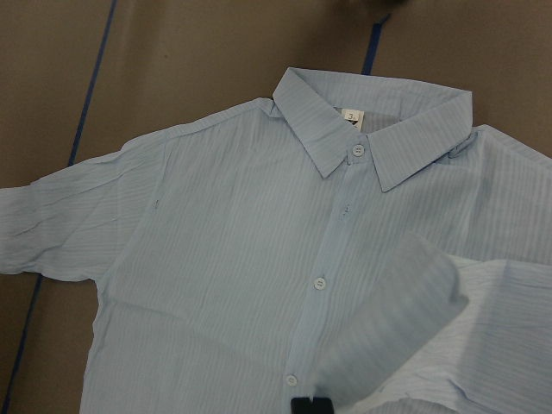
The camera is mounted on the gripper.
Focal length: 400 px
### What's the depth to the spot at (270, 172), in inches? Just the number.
18.2

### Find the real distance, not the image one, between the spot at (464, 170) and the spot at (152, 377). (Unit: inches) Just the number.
16.6

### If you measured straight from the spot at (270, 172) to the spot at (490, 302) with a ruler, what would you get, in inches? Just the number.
10.2

